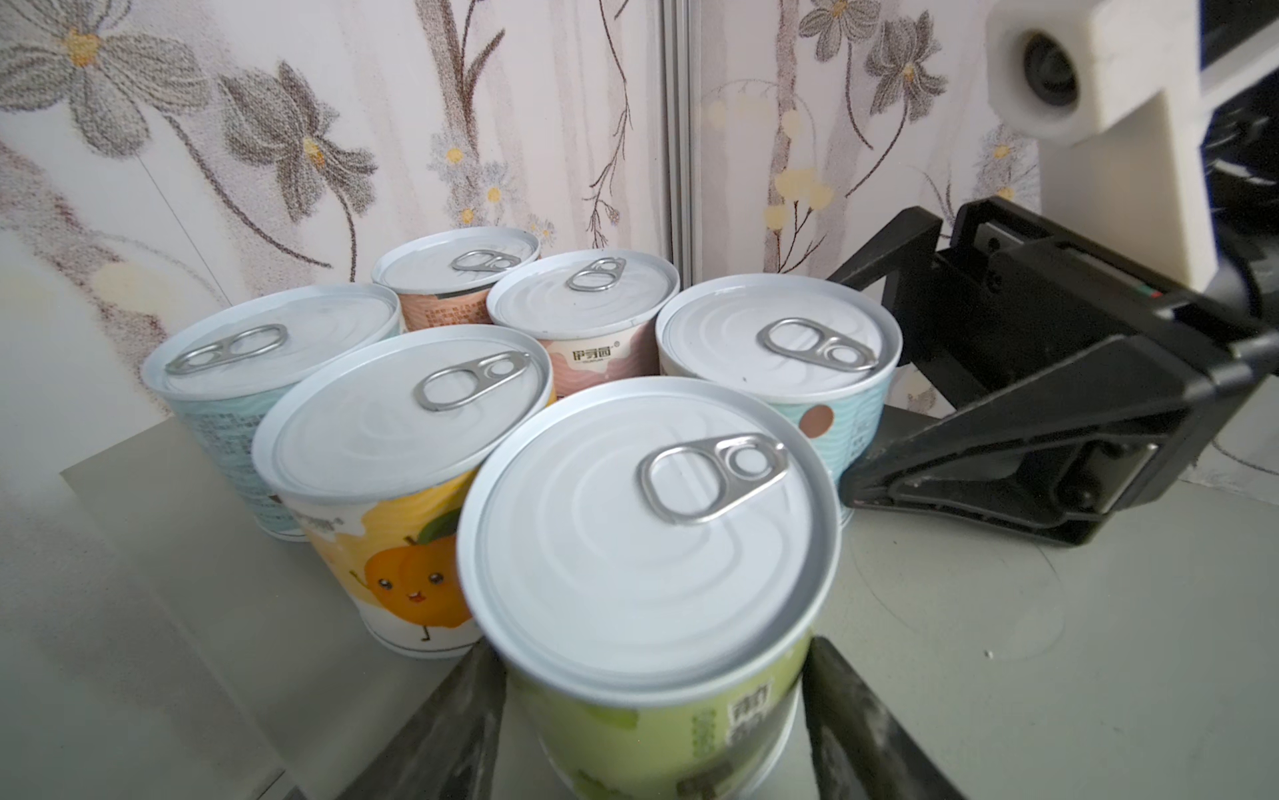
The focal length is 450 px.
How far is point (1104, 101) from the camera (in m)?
0.11
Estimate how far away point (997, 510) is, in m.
0.14
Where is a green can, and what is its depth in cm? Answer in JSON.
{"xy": [650, 523], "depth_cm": 8.6}
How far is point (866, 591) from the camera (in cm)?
13.6
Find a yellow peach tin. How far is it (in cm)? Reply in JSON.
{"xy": [370, 445], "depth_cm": 10.9}
